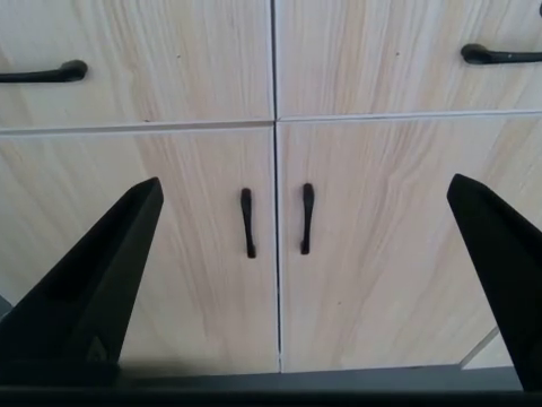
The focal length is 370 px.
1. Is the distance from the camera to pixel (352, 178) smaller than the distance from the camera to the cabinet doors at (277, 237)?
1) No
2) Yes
2)
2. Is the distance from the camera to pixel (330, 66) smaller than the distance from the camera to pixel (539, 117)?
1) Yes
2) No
1)
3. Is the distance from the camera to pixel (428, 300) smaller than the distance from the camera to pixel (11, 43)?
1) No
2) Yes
1)
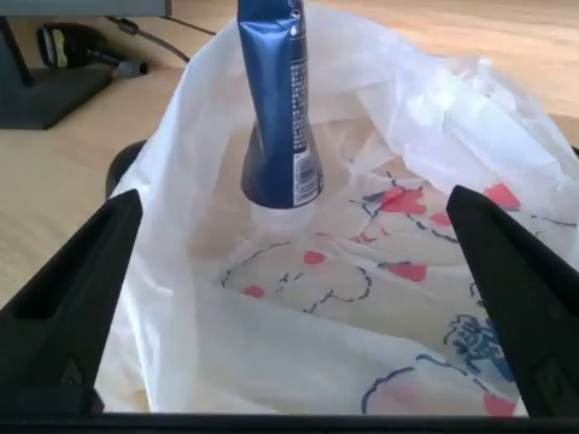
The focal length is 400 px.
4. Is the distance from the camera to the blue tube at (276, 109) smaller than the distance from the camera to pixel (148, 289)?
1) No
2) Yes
1)
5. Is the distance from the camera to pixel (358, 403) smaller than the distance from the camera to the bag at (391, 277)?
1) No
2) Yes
2)
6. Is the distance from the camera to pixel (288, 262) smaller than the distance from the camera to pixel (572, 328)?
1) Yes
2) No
2)
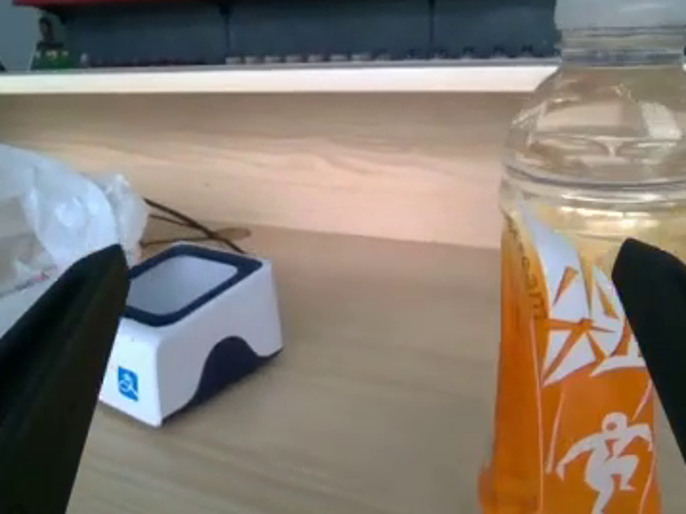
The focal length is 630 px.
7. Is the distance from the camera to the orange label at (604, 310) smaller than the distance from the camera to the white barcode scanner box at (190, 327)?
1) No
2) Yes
2)
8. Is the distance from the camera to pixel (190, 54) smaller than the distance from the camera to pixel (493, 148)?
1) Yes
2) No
2)
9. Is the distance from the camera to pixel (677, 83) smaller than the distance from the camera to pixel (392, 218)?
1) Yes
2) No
1)
